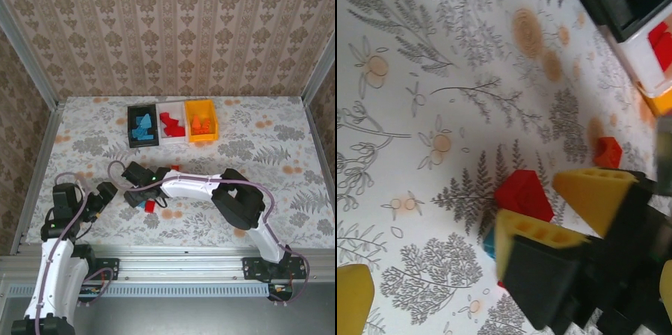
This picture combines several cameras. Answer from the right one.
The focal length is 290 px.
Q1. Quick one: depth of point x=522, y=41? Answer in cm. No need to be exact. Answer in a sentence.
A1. Point x=522, y=41 sits about 24 centimeters away.

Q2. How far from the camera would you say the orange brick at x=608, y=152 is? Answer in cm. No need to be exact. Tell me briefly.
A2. Roughly 33 centimeters from the viewpoint.

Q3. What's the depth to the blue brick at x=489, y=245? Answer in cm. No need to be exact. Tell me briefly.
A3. Depth: 21 centimeters.

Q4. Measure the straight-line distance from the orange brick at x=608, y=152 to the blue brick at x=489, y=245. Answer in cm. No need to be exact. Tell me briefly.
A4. Around 19 centimeters, point to point.

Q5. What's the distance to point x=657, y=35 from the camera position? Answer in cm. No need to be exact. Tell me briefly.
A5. About 36 centimeters.

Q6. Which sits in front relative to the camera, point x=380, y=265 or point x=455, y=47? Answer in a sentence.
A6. Point x=380, y=265 is nearer the lens.

